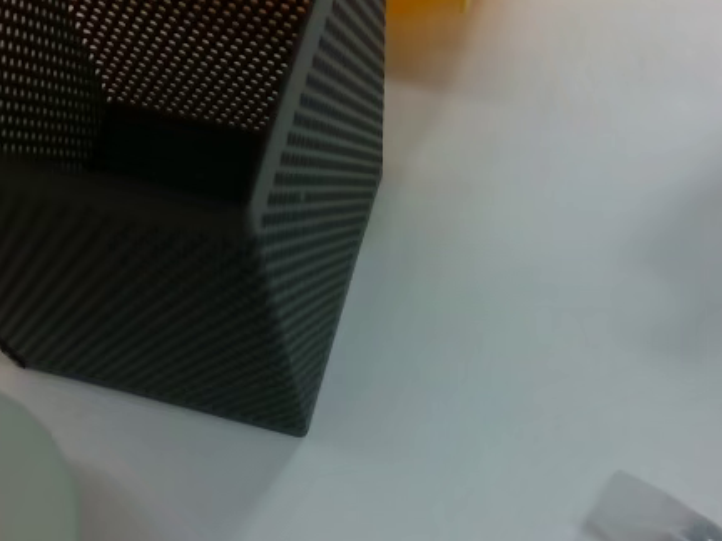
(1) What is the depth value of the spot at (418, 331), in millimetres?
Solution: 238 mm.
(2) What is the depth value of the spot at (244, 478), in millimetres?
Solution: 223 mm.
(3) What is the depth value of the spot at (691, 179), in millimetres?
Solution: 254 mm.
